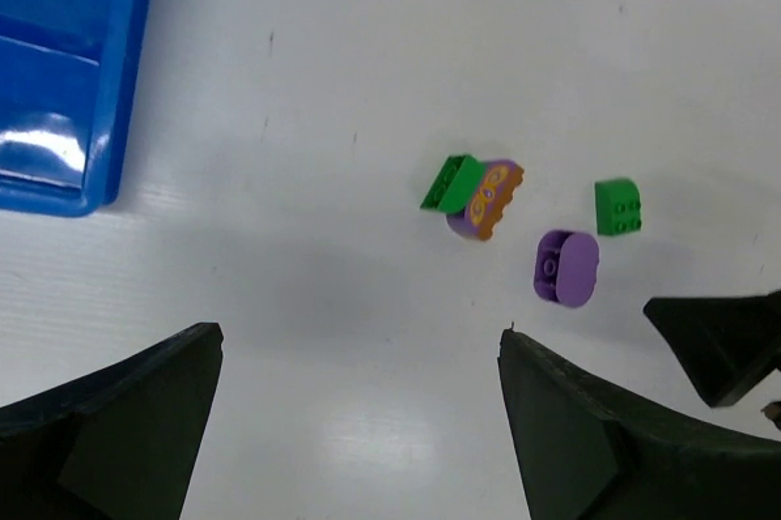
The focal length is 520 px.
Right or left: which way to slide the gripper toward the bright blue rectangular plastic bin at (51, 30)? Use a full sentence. Compared with the jaws, the bright blue rectangular plastic bin at (51, 30) is off to the left.
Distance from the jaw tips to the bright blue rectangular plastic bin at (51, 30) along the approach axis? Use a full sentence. The remaining forward travel before the fingers are even with the bright blue rectangular plastic bin at (51, 30) is 22.1 cm.
